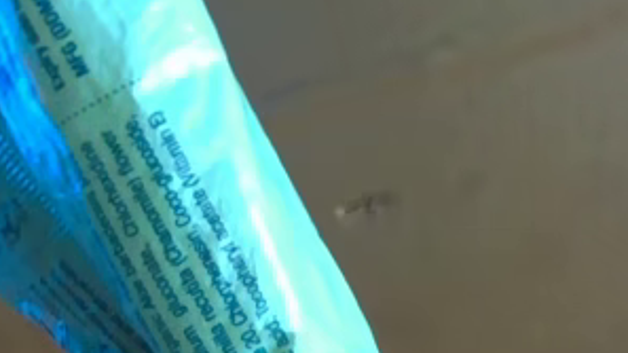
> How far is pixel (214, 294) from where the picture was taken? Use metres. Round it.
Estimated at 0.07 m.
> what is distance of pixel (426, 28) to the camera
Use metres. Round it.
Roughly 0.22 m from the viewpoint.
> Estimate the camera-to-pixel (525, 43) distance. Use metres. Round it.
The camera is 0.22 m from pixel (525, 43).
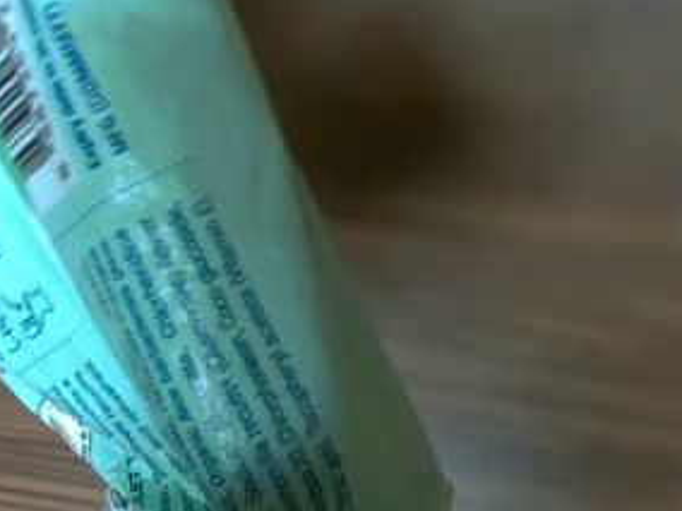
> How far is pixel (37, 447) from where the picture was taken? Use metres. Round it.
Estimated at 0.21 m.
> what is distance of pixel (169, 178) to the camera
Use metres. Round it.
Roughly 0.07 m from the viewpoint.
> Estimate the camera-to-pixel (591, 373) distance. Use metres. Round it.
The camera is 0.18 m from pixel (591, 373).
